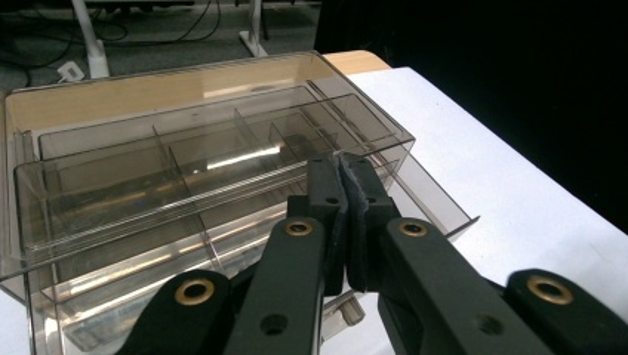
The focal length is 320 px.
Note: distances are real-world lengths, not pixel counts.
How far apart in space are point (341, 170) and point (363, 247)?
0.107 ft

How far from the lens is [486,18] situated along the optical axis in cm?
95.3

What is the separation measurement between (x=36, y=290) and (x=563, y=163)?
3.513 ft

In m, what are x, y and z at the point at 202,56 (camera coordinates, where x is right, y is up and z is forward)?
(-0.564, 0.610, 1.612)

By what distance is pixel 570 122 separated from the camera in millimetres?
823

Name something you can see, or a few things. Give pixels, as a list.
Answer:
- box (171, 148)

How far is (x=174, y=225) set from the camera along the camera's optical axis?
160mm

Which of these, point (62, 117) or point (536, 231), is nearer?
point (62, 117)

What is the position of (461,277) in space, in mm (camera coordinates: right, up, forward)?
(28, -19, 61)

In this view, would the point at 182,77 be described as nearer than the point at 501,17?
Yes

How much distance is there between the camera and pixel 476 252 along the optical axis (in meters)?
0.304

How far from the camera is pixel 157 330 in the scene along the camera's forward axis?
0.053 metres

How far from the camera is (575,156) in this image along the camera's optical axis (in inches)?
32.66

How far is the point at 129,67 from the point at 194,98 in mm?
1460

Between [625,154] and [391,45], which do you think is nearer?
[625,154]

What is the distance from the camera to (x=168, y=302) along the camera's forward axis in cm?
5.9

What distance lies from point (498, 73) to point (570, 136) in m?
0.271

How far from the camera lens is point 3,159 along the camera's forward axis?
15.8 cm
